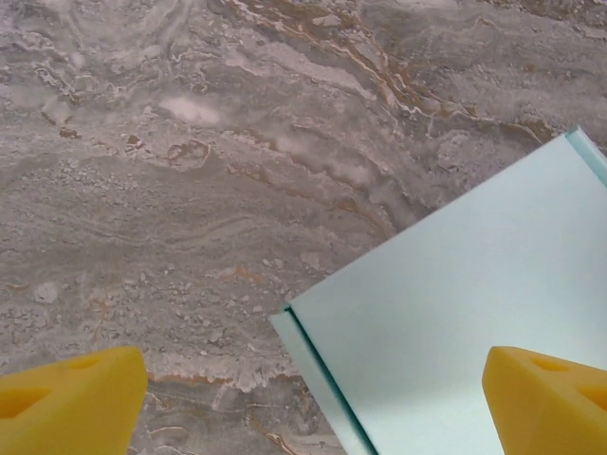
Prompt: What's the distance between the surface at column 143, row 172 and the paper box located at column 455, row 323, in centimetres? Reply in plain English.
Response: From the surface at column 143, row 172 to the paper box located at column 455, row 323 it is 16.3 centimetres.

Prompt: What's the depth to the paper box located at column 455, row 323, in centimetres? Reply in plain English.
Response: The camera depth at the paper box located at column 455, row 323 is 13.7 centimetres.

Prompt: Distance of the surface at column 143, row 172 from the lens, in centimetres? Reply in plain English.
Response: The surface at column 143, row 172 sits 19.1 centimetres from the camera.

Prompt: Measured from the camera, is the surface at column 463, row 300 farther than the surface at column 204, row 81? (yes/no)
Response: No

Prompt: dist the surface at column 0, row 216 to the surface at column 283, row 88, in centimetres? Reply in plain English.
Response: The actual distance between the surface at column 0, row 216 and the surface at column 283, row 88 is close to 15.8 centimetres.

